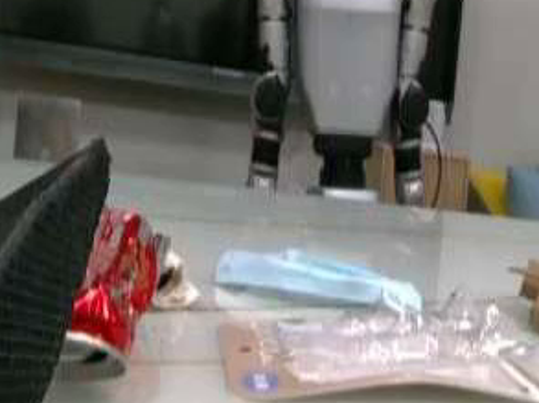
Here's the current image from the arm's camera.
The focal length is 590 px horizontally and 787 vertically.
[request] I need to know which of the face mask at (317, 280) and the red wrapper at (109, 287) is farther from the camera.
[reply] the face mask
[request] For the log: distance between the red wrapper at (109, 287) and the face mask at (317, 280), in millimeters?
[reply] 217 millimeters
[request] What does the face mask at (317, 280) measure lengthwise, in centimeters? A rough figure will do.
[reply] 17 centimeters
